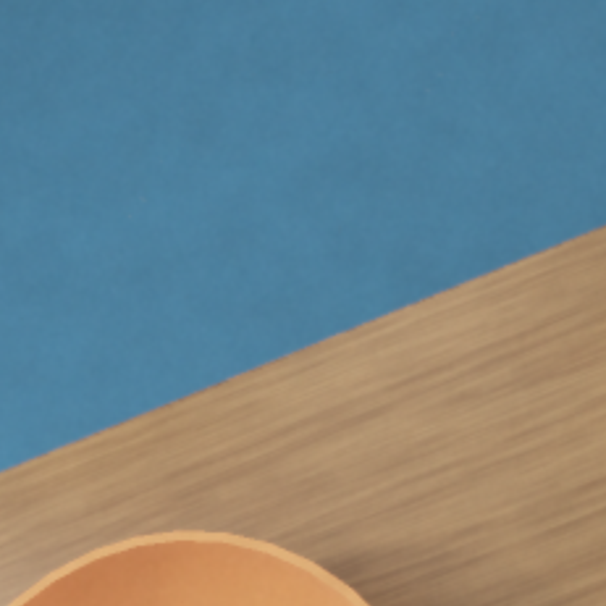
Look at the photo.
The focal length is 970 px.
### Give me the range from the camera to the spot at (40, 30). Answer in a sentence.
It's roughly 136.5cm from the lens.

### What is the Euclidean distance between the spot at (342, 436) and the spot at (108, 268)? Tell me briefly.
Somewhere around 86.2cm.

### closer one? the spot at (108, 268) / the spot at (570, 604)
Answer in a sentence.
It looks like the spot at (570, 604) is nearer.

